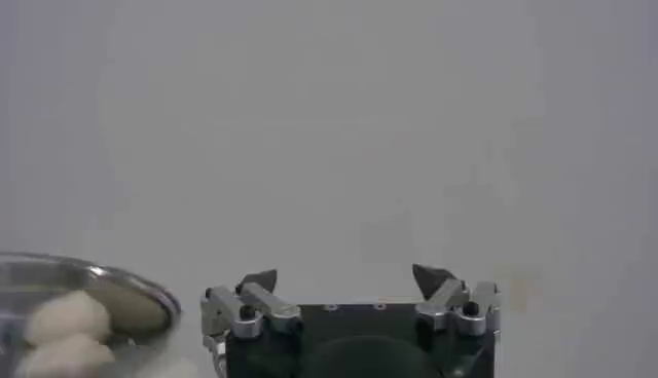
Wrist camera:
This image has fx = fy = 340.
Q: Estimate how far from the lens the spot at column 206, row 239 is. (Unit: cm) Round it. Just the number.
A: 60
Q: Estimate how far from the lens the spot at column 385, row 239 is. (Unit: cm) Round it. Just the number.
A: 55
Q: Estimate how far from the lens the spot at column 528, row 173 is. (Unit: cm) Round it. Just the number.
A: 52
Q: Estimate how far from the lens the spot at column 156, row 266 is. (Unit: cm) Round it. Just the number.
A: 61
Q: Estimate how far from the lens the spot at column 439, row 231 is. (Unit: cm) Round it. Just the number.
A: 54
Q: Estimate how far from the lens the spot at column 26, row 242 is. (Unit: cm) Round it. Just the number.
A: 63
